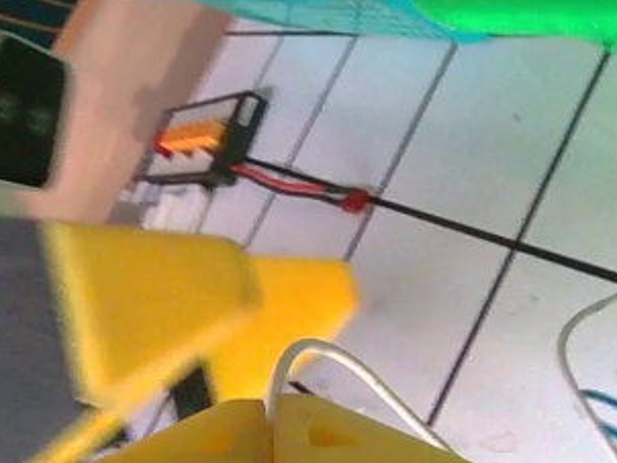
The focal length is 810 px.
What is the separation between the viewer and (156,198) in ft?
1.949

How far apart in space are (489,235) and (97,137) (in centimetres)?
47.1

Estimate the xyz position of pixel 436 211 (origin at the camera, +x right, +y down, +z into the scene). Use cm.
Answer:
(5.9, -1.0, 38.3)

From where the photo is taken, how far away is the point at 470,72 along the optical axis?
404 millimetres

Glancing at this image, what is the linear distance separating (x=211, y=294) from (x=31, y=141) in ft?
0.346

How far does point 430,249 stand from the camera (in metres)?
0.374

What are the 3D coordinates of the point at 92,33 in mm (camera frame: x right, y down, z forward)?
(-194, -178, 702)

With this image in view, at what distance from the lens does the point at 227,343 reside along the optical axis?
259 millimetres

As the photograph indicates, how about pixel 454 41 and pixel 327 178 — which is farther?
pixel 327 178

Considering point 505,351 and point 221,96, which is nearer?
point 505,351

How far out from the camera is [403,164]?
1.364 feet

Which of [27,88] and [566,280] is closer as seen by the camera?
[27,88]

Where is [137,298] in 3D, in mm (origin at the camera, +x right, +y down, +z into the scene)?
(-32, 12, 150)

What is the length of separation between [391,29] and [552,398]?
22.0 cm

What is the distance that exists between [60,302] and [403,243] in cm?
26.1

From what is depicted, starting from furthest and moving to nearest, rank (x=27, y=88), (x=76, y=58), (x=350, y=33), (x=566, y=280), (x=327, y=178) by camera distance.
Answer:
(x=76, y=58), (x=350, y=33), (x=327, y=178), (x=566, y=280), (x=27, y=88)

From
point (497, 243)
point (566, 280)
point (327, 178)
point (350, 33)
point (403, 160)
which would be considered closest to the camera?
point (566, 280)

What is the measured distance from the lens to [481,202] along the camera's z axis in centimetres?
36.2

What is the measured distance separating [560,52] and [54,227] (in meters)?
0.279

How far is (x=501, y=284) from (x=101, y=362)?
222mm

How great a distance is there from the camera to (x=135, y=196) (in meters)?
0.623

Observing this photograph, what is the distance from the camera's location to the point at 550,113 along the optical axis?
35.1 cm

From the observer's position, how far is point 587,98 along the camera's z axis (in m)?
0.338
